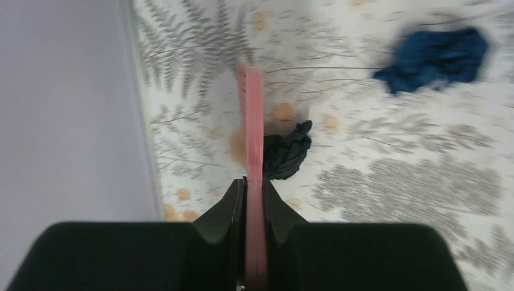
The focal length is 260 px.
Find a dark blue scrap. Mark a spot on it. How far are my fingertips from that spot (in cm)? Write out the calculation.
Where the fingertips would meet: at (254, 181), depth ≈ 14.9 cm
Dark blue scrap: at (437, 54), depth ≈ 17.6 cm
Forward = object depth - fingertip depth = 17.6 - 14.9 = 2.7 cm
Right of the fingertips ≈ 12.5 cm
Down from the fingertips ≈ -8.2 cm
Straight-line distance = √(forward² + right² + down²) = √(2.7² + 12.5² + (-8.2)²) = 15.2 cm
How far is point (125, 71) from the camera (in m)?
0.28
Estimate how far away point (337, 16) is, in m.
0.20
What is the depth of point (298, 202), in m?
0.28
